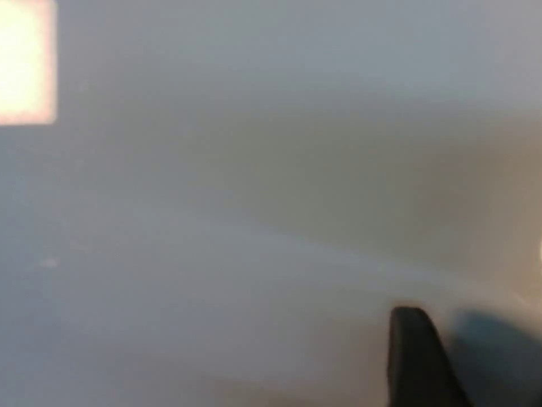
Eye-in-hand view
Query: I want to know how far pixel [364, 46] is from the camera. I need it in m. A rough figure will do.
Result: 0.12
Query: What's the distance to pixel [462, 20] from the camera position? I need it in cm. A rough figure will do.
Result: 11
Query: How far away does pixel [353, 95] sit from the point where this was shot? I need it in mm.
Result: 119
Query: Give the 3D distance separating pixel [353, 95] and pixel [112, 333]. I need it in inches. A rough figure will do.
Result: 4
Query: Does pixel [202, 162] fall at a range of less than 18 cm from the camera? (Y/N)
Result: Y
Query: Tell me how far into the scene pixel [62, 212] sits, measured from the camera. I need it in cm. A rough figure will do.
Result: 15
